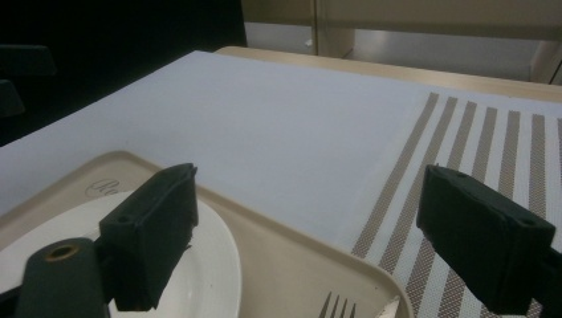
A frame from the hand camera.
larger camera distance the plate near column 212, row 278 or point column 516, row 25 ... point column 516, row 25
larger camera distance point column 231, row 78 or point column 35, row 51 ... point column 231, row 78
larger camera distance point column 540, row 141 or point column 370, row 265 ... point column 540, row 141
